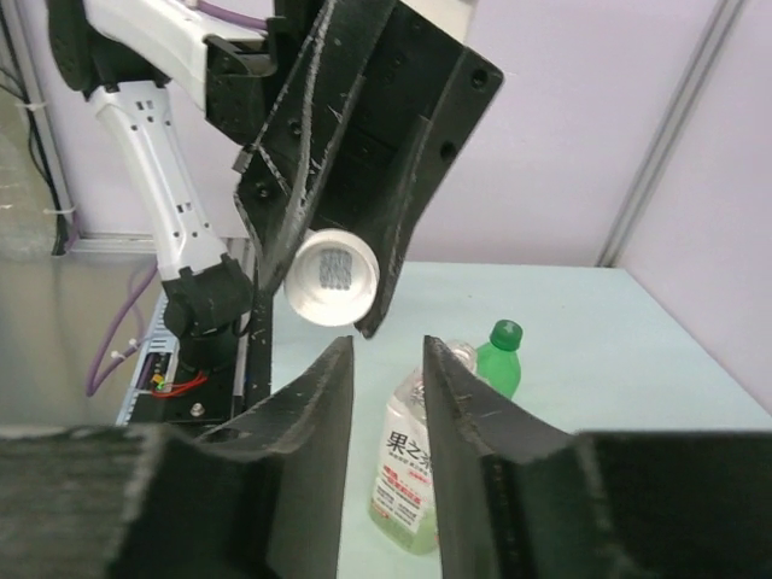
The left/right displacement of the white bottle cap relative to the tool tip is 0.02 m left.
The picture puts the white bottle cap at a depth of 0.15 m.
